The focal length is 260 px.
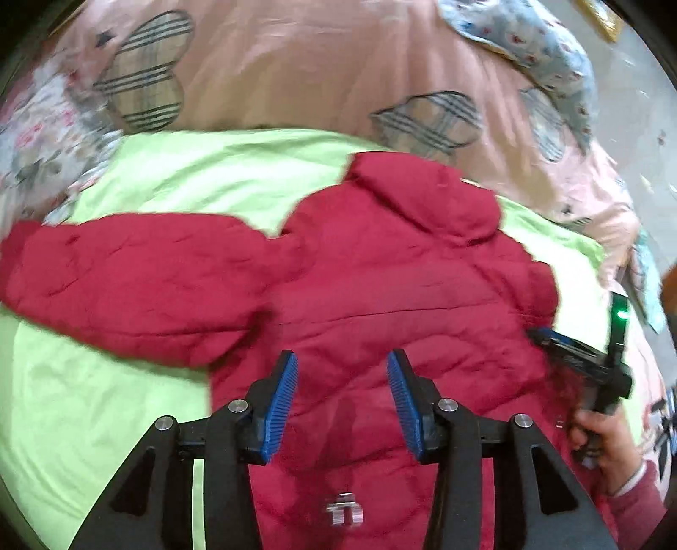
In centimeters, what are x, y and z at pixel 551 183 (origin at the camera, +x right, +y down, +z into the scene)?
(45.2, -21.5, 40.4)

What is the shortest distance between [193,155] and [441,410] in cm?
35.4

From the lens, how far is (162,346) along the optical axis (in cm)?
15.1

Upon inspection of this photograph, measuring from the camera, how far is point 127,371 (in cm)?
15.0

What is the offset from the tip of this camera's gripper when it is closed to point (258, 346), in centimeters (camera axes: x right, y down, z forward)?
(-5.4, 0.6, 3.3)

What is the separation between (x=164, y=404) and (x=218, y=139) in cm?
32.0

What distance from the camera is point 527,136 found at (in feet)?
1.143

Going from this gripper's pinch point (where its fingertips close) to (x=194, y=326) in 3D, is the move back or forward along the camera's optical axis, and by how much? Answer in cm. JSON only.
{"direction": "forward", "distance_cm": 2.7}

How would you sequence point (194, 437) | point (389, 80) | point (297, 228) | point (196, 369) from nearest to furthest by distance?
1. point (194, 437)
2. point (196, 369)
3. point (297, 228)
4. point (389, 80)

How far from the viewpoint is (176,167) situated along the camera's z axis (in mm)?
256

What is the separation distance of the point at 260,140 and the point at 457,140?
300 mm

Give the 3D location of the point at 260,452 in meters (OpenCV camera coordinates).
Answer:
(-0.023, 0.047, 0.061)

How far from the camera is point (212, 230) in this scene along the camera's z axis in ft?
0.721

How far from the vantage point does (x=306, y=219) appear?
0.791ft

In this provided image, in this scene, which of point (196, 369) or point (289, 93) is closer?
point (196, 369)

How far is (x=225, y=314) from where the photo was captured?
0.162 meters

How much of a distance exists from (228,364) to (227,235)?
0.109 meters

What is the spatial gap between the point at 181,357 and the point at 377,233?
0.203 metres

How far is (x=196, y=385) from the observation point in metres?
0.166

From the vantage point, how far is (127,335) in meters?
0.144

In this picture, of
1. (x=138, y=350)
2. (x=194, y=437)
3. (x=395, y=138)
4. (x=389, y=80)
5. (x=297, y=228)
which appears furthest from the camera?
(x=395, y=138)

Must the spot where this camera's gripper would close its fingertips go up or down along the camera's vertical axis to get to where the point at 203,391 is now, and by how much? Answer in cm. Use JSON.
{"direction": "down", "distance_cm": 4.4}

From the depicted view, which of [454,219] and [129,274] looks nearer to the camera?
[129,274]

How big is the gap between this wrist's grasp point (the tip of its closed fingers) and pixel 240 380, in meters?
0.078

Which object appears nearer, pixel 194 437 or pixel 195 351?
pixel 194 437

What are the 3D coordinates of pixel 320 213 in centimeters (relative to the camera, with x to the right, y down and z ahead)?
(-1.9, -6.7, 24.5)

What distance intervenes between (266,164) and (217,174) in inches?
2.53
